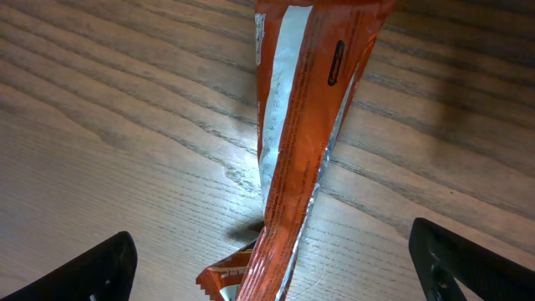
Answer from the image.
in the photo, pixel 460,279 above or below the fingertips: Below.
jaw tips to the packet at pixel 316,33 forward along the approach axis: 2.6 cm.
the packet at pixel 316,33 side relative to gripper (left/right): Right.
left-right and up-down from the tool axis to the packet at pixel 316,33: Right 1.7 cm and up 6.9 cm.
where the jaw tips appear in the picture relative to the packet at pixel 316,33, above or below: Below.
